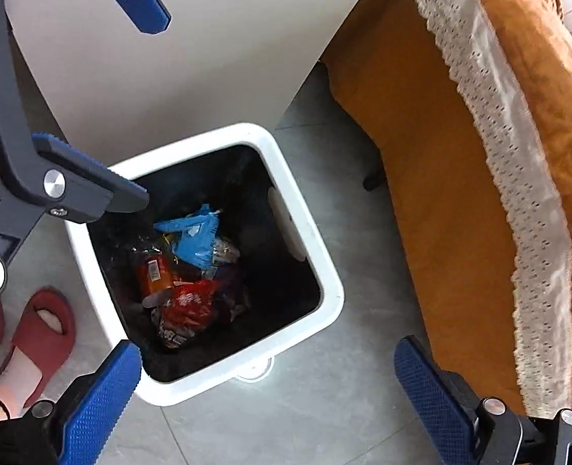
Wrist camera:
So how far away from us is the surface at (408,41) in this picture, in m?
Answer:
0.37 m
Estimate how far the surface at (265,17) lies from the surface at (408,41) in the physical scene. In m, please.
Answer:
0.23 m
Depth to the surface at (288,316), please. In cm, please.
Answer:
32 cm
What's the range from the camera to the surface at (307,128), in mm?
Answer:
694 mm
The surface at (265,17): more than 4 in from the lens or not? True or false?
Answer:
true
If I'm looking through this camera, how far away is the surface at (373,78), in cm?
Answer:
47 cm
